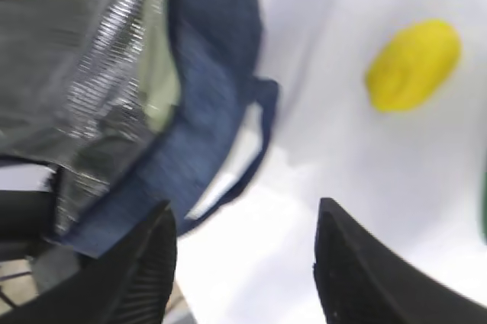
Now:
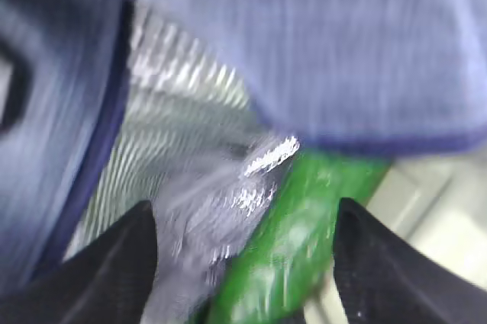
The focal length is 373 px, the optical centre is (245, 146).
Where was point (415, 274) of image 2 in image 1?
on the gripper
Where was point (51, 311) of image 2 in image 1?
on the gripper
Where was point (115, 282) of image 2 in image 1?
on the gripper
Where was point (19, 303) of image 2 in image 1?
on the gripper
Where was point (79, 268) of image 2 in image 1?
on the gripper
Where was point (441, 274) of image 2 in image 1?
on the gripper
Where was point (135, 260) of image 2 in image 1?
on the gripper
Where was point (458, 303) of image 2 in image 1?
on the gripper
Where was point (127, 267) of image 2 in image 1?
on the gripper
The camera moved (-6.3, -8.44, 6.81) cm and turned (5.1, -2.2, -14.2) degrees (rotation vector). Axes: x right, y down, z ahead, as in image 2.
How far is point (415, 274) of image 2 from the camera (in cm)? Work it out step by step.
In image 1: it moves with the camera, so can't triangulate
Depth by eye: about 7.7 cm
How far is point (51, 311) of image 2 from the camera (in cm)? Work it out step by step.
In image 1: it moves with the camera, so can't triangulate
Depth by eye: about 6.4 cm
